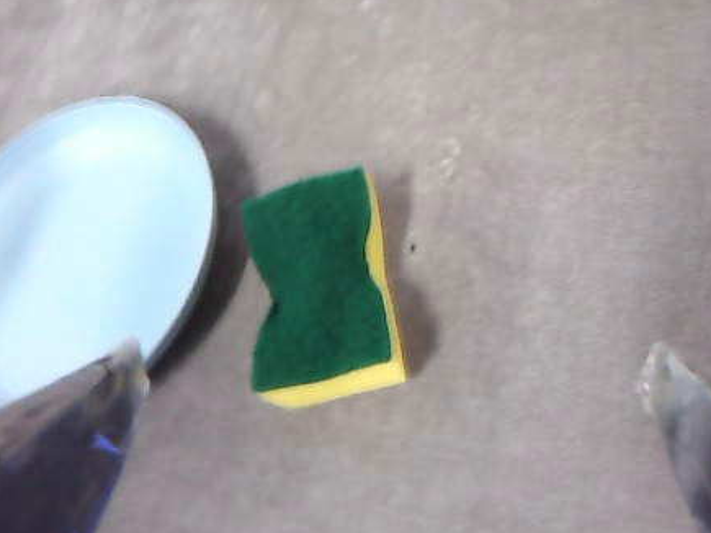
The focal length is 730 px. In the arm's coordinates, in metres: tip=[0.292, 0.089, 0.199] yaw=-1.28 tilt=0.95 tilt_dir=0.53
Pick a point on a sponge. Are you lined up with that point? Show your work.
Sponge: at (324, 283)
Spot straight below the gripper: (550, 529)
Error right in the picture ≈ -0.085 m
Error up in the picture ≈ 0.101 m
Picture right, in the arm's axes = (cos(yaw), sin(yaw)) = (cos(-1.28), sin(-1.28)) = (0.287, -0.958)
Picture up, in the arm's axes = (-sin(yaw), cos(yaw)) = (0.958, 0.287)
Move = error right · picture right + error up · picture up = -0.085 · (0.287, -0.958) + 0.101 · (0.958, 0.287) = (0.072, 0.110) m
New position = tip + move = (0.292, 0.089) + (0.072, 0.110) = (0.364, 0.199) m
Length of the move = √(0.072² + 0.110²) = 0.131 m
Lined up (within 0.02 m)? 0.131 ≥ 0.02, so no
